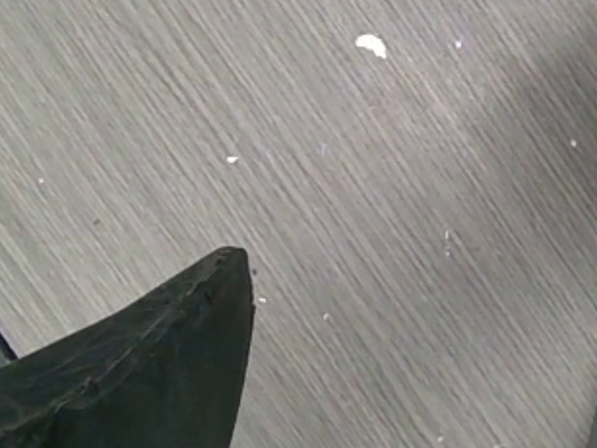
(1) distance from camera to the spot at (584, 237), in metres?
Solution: 0.244 m.
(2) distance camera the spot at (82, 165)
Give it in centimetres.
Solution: 31.2 cm.
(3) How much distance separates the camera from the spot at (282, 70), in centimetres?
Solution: 27.0 cm.
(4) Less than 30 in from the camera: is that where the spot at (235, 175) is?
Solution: Yes.
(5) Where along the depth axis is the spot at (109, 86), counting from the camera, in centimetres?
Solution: 29.8 cm.
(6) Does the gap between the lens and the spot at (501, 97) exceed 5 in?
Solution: Yes.
